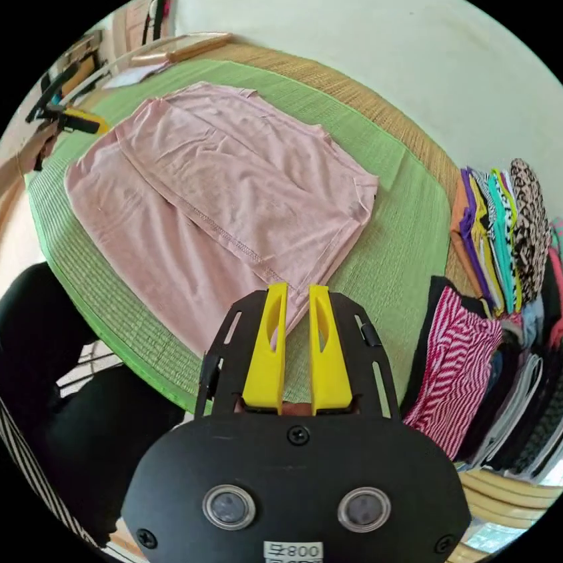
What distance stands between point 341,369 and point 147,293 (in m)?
0.23

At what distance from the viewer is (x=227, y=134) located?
27.0 cm

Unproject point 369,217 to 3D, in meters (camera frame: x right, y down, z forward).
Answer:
(0.142, -0.106, 0.275)

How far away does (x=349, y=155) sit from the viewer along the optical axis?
312 mm

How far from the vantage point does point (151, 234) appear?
214 mm

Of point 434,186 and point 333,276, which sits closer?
point 333,276

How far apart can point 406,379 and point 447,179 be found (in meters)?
0.61

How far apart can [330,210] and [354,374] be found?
0.25m

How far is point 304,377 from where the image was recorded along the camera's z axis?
0.22m

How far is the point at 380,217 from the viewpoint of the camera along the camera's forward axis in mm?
295

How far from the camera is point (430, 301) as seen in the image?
0.918 ft

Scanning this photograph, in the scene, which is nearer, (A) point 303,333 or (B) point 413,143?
(A) point 303,333

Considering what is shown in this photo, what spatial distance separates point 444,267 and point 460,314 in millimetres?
115

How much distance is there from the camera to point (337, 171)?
294 mm

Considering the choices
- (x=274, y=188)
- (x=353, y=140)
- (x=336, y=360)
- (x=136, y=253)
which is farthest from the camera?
(x=353, y=140)

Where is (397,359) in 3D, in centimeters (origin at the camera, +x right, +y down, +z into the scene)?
(19.0, 12.8, 25.4)

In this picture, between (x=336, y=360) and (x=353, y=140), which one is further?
(x=353, y=140)

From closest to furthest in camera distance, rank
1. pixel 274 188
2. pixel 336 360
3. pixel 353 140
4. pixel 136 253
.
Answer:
pixel 336 360 < pixel 136 253 < pixel 274 188 < pixel 353 140

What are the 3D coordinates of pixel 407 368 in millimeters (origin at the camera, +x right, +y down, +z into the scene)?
(217, 150, 254)

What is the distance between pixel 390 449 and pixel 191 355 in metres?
0.22

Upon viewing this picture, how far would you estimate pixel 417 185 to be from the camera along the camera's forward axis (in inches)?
13.49

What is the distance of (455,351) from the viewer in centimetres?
23.2

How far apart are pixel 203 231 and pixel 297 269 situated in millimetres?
135
